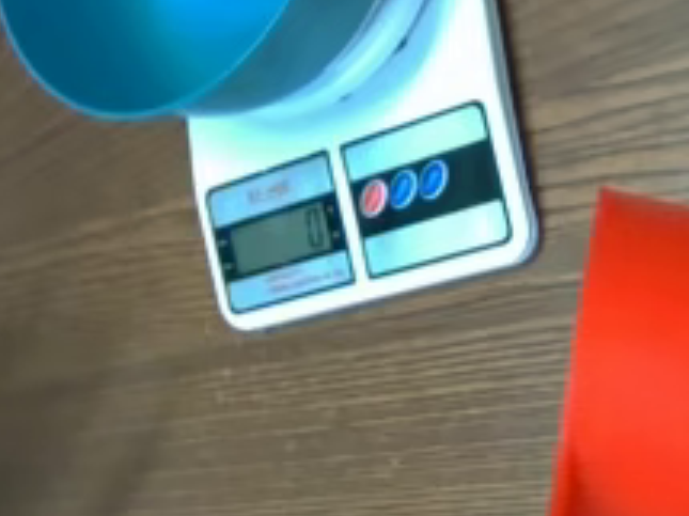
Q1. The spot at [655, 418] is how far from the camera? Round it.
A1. Approximately 0.12 m

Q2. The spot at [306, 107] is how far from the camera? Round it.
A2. Approximately 0.42 m

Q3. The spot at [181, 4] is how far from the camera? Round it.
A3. Approximately 0.46 m

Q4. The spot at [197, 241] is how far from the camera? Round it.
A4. Approximately 0.51 m

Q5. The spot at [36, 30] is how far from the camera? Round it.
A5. Approximately 0.43 m

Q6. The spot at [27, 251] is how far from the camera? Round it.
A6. Approximately 0.58 m

